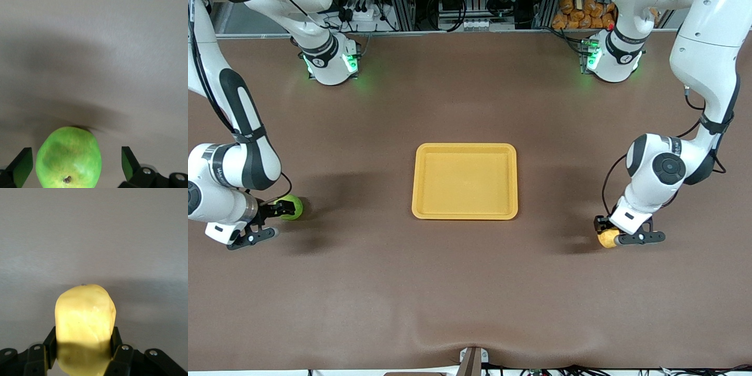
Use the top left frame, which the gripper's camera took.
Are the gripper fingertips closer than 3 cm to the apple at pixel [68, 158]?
Yes
